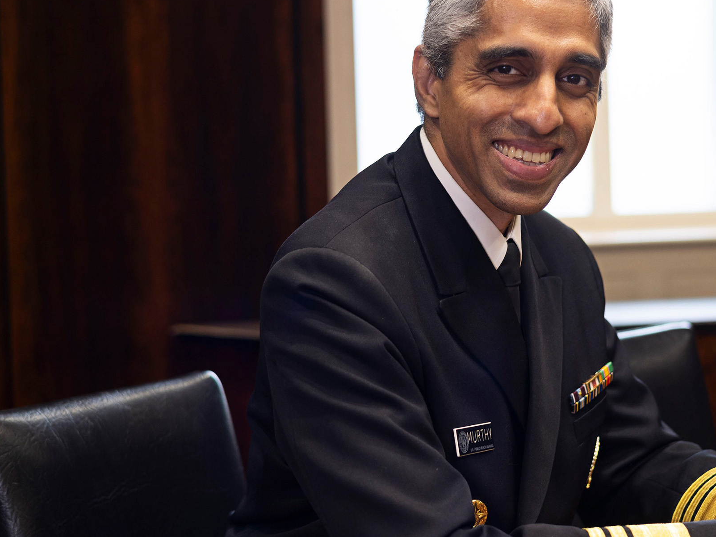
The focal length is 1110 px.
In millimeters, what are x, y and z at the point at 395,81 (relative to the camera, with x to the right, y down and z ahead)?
(138, -667, 4008)

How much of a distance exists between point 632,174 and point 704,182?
278 mm

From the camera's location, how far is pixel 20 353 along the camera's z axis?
2995 mm

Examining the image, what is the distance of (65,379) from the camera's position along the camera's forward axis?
10.2 feet

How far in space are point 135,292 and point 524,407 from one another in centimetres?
216

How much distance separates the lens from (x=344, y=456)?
1068 mm

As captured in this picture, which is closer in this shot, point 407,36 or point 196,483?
point 196,483

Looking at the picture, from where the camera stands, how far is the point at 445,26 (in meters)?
1.27

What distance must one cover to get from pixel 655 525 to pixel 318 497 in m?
0.32

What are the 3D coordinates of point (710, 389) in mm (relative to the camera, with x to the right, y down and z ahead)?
(915, 314, 2834)

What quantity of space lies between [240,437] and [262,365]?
6.44ft

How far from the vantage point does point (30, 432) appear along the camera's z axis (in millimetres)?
1252

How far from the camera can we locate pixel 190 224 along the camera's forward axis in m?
3.37

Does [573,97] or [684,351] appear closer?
[573,97]

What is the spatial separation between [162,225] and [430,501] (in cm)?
238

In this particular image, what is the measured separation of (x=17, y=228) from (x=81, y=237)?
19cm

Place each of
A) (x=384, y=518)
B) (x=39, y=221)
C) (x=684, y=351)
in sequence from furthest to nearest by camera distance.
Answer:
(x=39, y=221), (x=684, y=351), (x=384, y=518)

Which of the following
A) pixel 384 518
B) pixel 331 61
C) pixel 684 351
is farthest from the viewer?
pixel 331 61

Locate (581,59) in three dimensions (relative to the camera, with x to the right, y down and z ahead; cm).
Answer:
(25, -24, 126)

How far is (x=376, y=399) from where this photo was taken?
3.57 ft

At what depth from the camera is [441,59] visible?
129 centimetres

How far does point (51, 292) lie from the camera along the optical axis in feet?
10.0
